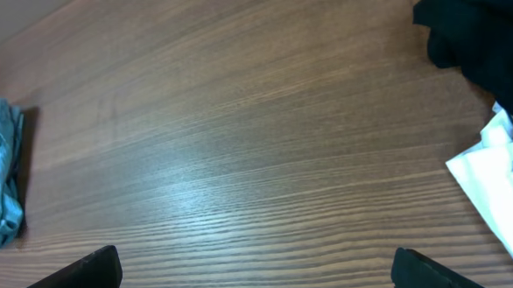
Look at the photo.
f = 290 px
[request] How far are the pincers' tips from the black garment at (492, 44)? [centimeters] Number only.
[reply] 28.0
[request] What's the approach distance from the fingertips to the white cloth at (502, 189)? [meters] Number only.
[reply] 0.122
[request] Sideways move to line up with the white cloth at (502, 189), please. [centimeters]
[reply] right by 19.0
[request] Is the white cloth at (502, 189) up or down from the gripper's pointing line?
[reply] down
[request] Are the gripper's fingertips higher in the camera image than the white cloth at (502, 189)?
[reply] no
